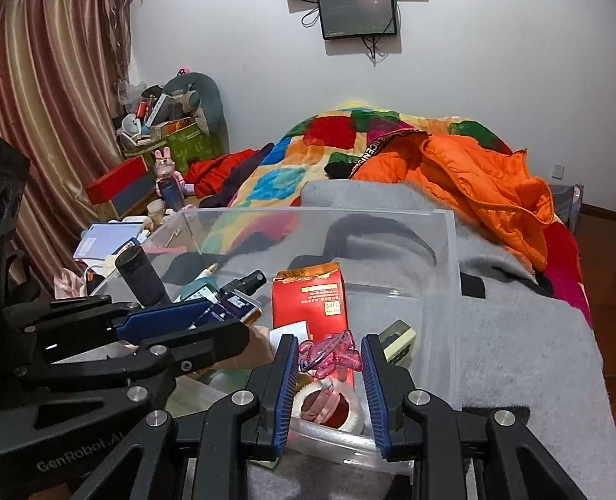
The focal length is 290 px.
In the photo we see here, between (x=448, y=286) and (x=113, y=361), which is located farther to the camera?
(x=448, y=286)

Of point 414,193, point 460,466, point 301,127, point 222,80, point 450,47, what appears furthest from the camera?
point 222,80

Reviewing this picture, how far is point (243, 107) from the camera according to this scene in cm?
170.2

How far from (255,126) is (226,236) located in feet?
5.70

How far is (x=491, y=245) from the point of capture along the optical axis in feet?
1.09

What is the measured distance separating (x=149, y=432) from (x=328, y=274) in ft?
0.57

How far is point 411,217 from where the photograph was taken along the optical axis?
0.19m

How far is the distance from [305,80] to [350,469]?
5.865ft

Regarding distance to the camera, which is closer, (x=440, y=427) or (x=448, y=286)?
(x=440, y=427)

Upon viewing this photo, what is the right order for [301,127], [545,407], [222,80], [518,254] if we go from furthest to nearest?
[222,80] → [301,127] → [518,254] → [545,407]

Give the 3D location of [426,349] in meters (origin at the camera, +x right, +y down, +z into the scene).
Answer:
(0.082, 0.069, 0.179)

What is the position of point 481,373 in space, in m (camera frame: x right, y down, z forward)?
(0.113, 0.079, 0.148)

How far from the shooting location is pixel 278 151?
784 millimetres

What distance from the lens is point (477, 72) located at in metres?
1.13

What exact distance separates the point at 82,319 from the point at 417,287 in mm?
234

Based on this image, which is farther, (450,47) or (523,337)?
(450,47)

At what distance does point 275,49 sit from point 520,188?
1.60 m

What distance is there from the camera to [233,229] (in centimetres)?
26.2

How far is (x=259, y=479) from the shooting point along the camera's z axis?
12.5cm

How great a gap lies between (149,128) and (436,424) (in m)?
2.05

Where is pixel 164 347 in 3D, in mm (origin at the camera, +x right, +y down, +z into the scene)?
(-56, 36, 96)

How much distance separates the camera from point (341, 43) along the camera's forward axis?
50.72 inches

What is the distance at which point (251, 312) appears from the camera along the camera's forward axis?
143 millimetres
